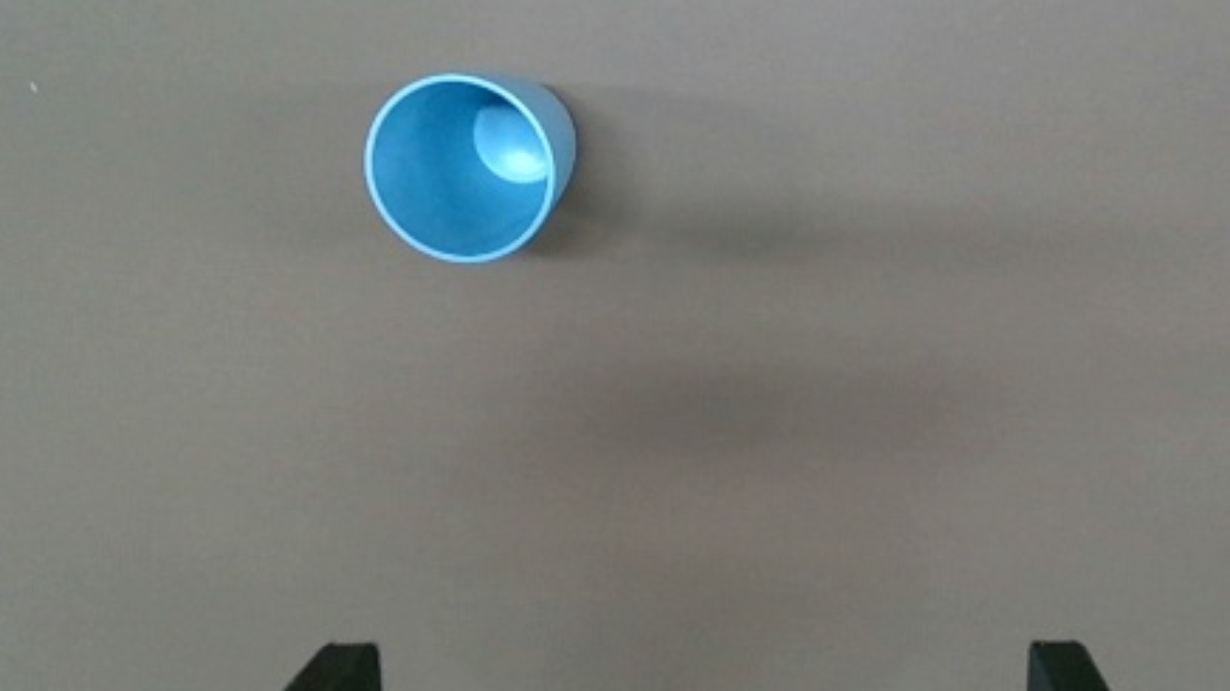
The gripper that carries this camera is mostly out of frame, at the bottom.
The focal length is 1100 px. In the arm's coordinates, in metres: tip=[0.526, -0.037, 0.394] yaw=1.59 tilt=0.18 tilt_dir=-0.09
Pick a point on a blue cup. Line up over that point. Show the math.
Blue cup: pixel (472, 153)
Going straight down, the gripper lands at: (772, 164)
Gap right in the picture ≈ -0.148 m
Gap up in the picture ≈ 0.011 m
Picture right, in the arm's axes = (cos(yaw), sin(yaw)) = (cos(1.59), sin(1.59)) = (-0.019, 1.000)
Picture up, in the arm's axes = (-sin(yaw), cos(yaw)) = (-1.000, -0.019)
Move = gap right × picture right + gap up × picture up = -0.148 × (-0.019, 1.000) + 0.011 × (-1.000, -0.019) = (-0.008, -0.148) m
Target = tip + move = (0.526, -0.037) + (-0.008, -0.148) = (0.518, -0.185) m
Length of the move = √((-0.008)² + (-0.148)²) = 0.148 m
Lined up before moving (within 0.02 m)? 0.148 ≥ 0.02, so no
